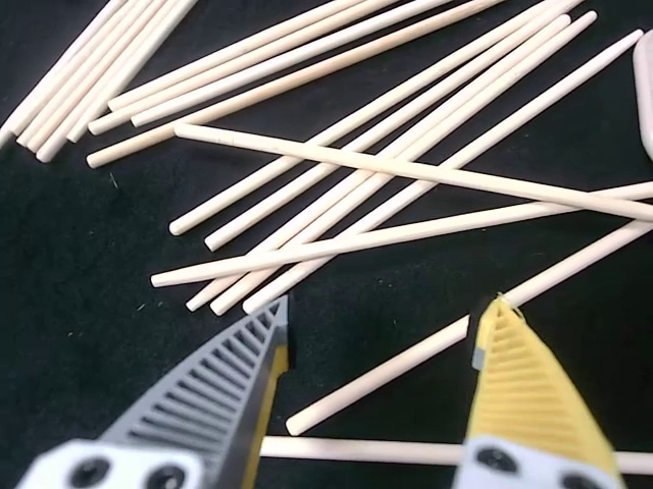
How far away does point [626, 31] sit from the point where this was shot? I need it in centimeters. About 18.9 cm from the camera.
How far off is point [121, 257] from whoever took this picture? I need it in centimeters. I'd estimate 17.7 cm.
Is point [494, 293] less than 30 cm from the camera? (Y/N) Y.
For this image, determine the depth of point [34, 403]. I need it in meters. Around 0.165 m.
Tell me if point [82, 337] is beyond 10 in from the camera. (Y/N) N.
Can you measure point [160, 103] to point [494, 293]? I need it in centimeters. About 15.3 cm, straight-line.
